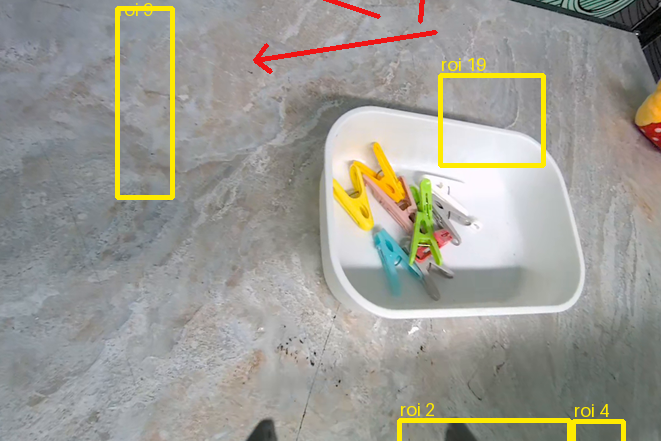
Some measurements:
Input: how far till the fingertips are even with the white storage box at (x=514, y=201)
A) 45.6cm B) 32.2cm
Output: B) 32.2cm
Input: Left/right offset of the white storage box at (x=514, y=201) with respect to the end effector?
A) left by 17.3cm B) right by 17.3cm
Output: B) right by 17.3cm
